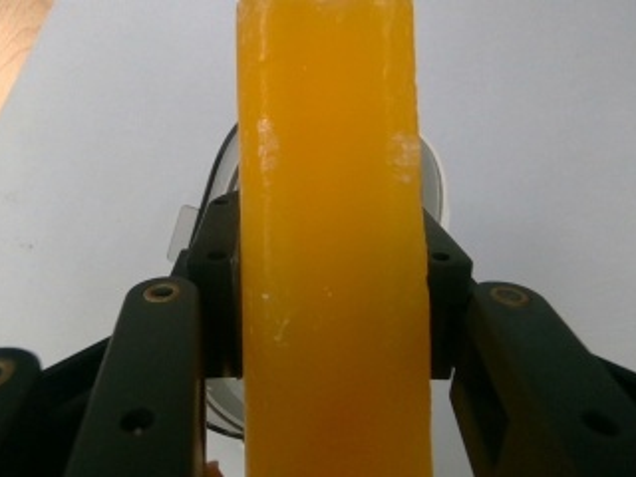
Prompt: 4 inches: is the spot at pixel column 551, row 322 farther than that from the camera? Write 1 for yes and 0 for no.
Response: 0

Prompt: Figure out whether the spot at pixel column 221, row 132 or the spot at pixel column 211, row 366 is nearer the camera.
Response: It looks like the spot at pixel column 211, row 366 is nearer.

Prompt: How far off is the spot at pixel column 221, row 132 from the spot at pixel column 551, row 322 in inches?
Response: Straight line: 7.3 inches.

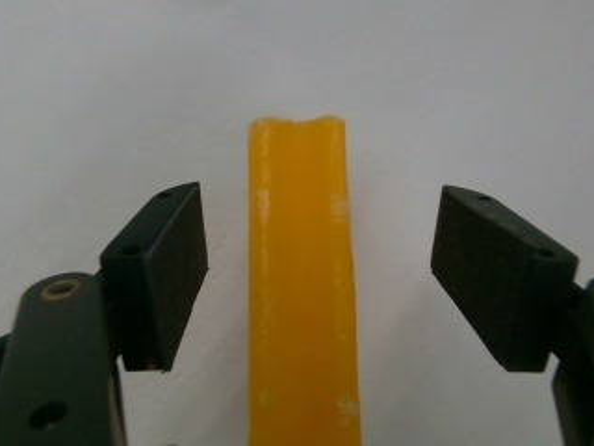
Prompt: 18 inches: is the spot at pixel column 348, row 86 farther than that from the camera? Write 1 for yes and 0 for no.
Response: 0

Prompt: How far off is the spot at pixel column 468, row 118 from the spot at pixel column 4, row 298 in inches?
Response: Straight line: 8.8 inches.

